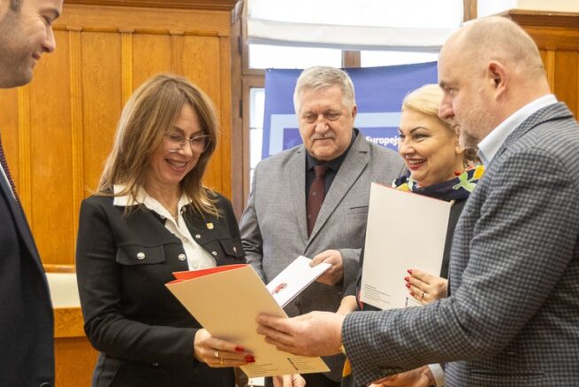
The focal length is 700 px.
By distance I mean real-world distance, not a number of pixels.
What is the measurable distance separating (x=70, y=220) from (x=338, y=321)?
345 cm

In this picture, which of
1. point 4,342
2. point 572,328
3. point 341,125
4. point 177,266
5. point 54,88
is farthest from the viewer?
point 54,88

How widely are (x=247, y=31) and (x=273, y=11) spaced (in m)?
0.25

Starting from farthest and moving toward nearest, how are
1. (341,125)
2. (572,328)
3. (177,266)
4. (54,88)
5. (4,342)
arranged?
(54,88)
(341,125)
(177,266)
(572,328)
(4,342)

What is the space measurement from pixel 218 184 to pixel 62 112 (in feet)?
3.82

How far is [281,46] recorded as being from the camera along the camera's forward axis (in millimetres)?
5461

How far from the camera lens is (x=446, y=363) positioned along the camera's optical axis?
1.58m

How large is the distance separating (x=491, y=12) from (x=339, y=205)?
12.6ft

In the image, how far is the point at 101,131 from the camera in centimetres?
469

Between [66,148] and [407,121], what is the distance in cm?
302

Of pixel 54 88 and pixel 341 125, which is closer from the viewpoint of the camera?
pixel 341 125

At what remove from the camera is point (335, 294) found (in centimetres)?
251

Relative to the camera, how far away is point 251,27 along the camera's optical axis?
5.27 m

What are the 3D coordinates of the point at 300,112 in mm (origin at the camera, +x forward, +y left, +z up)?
(2686, -42, 306)

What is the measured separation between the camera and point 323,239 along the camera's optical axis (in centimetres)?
254

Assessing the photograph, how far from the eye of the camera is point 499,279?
136 cm

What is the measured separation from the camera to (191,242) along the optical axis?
1.96 metres

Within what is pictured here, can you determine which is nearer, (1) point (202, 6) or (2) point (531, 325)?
(2) point (531, 325)

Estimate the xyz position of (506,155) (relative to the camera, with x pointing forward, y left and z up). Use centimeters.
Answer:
(141, -42, 7)

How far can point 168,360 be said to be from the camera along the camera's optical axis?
1.74 m

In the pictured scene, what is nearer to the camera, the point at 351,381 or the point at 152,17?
the point at 351,381

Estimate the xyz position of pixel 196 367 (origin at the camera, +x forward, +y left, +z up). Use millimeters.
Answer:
(1793, 240, -449)

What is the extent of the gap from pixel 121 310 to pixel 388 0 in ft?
14.3
